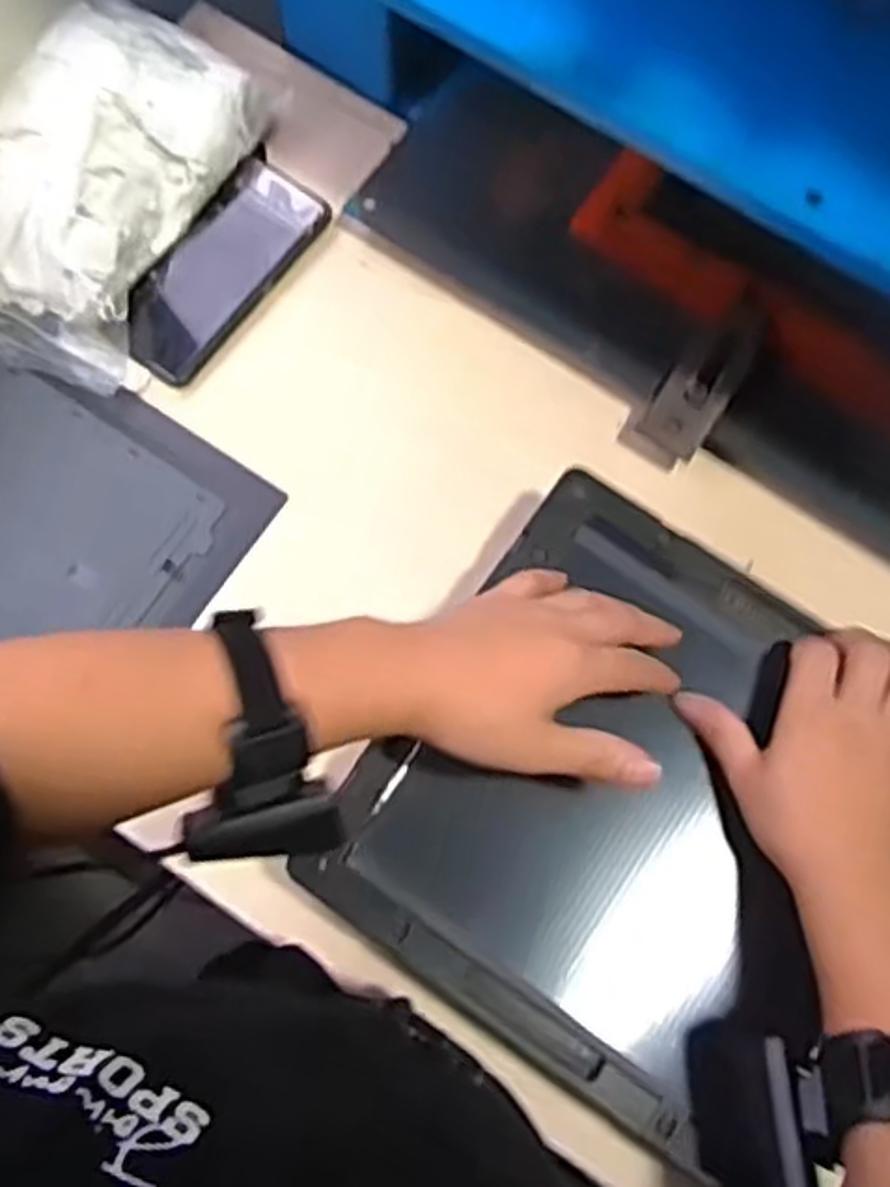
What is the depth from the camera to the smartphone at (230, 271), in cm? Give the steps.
Opposite edges: (297, 183), (140, 365)
Actual size across the line of sight ≈ 15.6 cm
Size in the image = sqrt((297 - 140)^2 + (365 - 183)^2) = 240 px
Focal length ≈ 1070 px
Depth = focal length * actual size / size in the image = 1070 * 15.6 / 240 = 69.5 cm
